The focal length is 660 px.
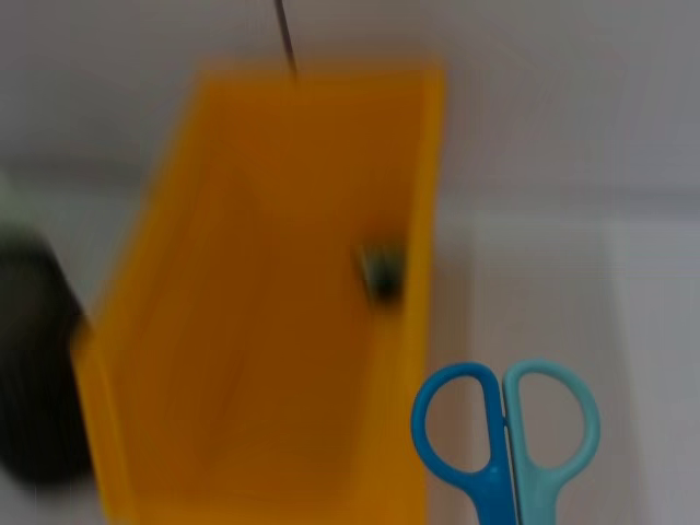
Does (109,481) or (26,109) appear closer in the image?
(109,481)

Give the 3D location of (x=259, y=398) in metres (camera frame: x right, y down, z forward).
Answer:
(-0.057, 0.078, 0.385)

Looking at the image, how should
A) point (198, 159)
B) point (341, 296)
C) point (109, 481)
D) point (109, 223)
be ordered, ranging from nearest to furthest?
point (109, 481) → point (198, 159) → point (341, 296) → point (109, 223)

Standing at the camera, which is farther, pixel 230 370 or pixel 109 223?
pixel 109 223

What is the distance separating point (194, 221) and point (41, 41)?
215 mm

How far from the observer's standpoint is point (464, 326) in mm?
405

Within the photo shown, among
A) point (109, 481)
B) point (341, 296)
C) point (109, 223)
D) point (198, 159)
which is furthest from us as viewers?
point (109, 223)

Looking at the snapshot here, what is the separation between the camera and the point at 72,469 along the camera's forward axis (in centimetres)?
36.2

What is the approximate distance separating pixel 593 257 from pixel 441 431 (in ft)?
0.522

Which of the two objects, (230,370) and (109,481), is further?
(230,370)

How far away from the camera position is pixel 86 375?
0.274 metres

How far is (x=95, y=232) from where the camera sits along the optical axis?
1.731 ft

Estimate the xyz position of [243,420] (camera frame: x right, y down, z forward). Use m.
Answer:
(-0.065, 0.089, 0.377)

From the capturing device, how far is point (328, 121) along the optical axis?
1.261 ft

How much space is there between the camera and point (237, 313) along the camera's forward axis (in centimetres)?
40.2

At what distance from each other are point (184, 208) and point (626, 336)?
10.17 inches

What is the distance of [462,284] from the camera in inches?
16.86

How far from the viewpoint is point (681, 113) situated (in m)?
0.402

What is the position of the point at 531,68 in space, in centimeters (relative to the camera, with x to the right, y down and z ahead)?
(10.3, -11.7, 39.7)

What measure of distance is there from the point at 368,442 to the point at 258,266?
0.139 m

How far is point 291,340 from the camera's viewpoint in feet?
1.350

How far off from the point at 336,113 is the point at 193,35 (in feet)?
0.409

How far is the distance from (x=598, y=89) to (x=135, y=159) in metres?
0.344
